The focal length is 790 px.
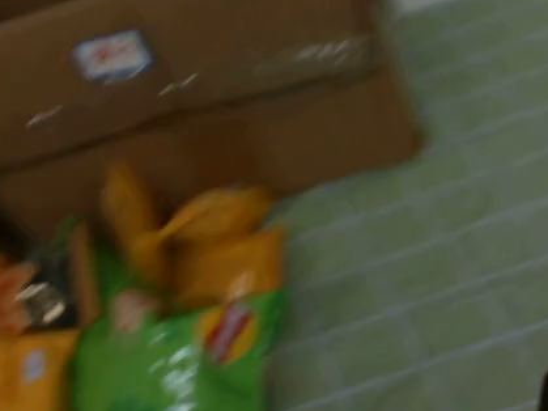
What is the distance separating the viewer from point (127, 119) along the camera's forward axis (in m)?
0.465

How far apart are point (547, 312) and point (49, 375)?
25.8 centimetres

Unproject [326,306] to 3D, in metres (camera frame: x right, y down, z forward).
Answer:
(0.031, 0.059, 0.463)

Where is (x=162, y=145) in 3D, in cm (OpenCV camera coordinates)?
(-6.8, -3.6, 48.6)

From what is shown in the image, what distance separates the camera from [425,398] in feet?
1.320

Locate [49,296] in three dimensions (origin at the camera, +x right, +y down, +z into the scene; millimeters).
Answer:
(-127, 51, 450)

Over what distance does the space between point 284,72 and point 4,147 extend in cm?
17.0

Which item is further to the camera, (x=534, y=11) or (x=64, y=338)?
(x=534, y=11)

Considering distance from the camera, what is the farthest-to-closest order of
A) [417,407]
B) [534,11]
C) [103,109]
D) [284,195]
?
[534,11], [284,195], [103,109], [417,407]

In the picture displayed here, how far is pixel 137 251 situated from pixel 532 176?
0.245m

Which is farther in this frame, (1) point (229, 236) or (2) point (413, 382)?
(1) point (229, 236)

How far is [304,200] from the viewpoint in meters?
0.533

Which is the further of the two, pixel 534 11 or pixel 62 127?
pixel 534 11

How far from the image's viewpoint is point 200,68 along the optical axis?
44.5cm

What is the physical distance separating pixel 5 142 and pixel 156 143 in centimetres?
8.6

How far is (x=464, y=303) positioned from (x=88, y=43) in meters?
0.248

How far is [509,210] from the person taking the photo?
0.476 meters

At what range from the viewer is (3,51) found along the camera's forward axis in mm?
424

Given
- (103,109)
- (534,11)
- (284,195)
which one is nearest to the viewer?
(103,109)

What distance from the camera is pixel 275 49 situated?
0.440m

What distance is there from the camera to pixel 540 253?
1.463 ft

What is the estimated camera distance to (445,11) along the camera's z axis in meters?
0.650

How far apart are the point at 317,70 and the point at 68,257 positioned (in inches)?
7.12
